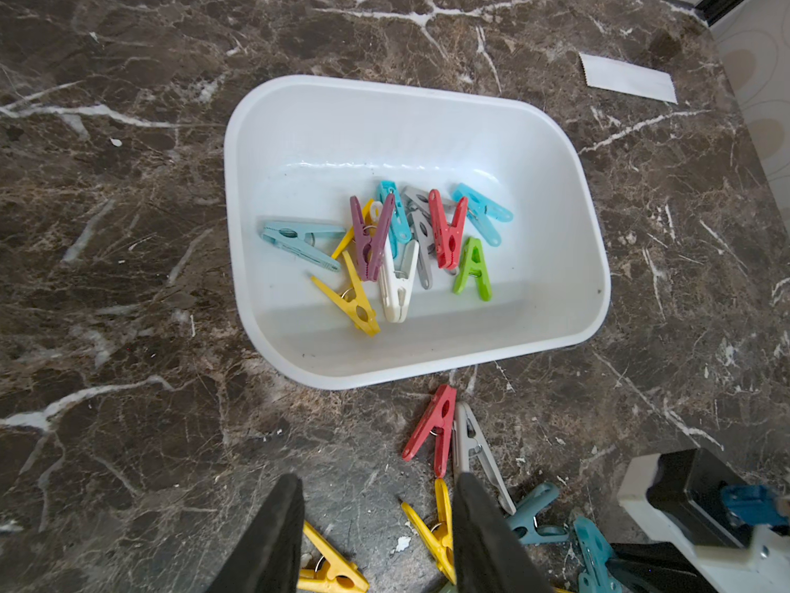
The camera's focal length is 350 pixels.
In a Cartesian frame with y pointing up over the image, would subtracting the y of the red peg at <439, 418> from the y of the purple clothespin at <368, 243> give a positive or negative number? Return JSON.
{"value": "positive"}
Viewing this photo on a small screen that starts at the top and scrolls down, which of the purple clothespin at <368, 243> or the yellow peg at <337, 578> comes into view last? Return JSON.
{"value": "the yellow peg"}
